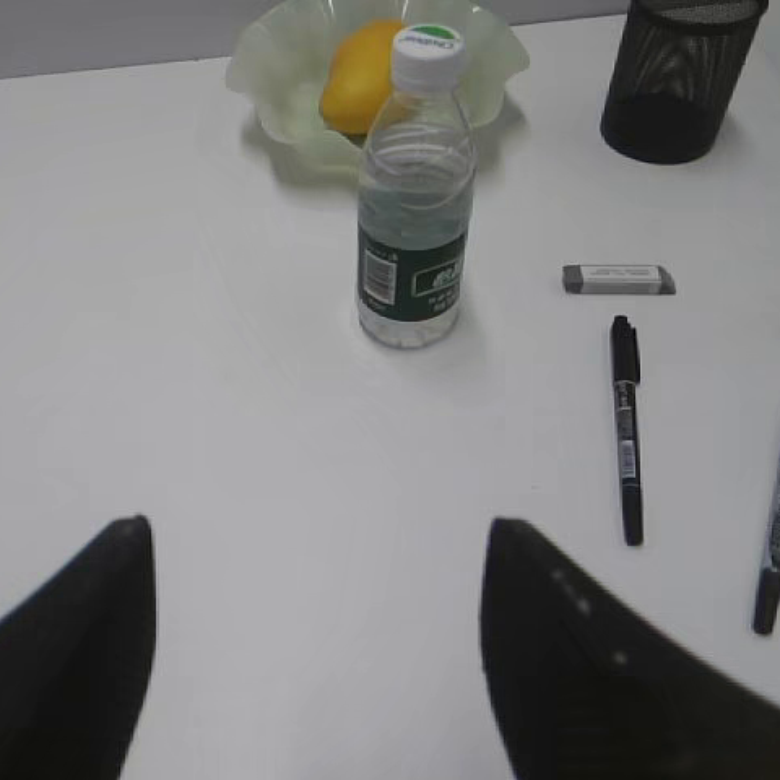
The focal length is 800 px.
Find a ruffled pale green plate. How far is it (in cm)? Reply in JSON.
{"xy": [285, 52], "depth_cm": 61.7}
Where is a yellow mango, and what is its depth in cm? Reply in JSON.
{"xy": [356, 90], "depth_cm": 55.5}
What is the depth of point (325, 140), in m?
0.523
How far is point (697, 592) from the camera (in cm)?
35.4
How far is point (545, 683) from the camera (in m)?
0.093
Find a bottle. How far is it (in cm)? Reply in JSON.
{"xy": [418, 153], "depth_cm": 36.7}
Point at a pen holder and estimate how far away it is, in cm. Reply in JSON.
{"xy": [684, 47], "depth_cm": 49.0}
